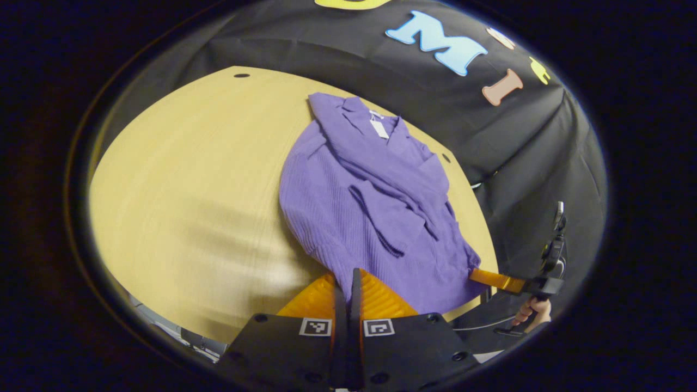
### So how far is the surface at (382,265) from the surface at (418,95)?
~781 mm

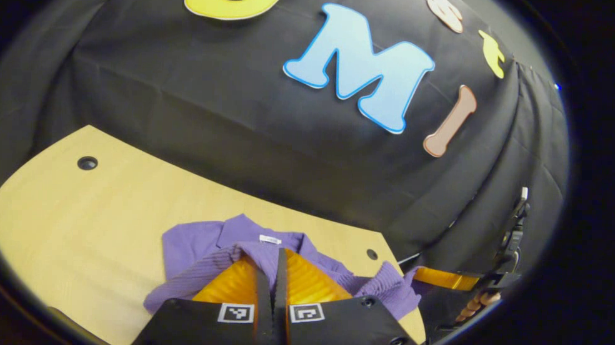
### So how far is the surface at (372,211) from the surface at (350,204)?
~109 mm

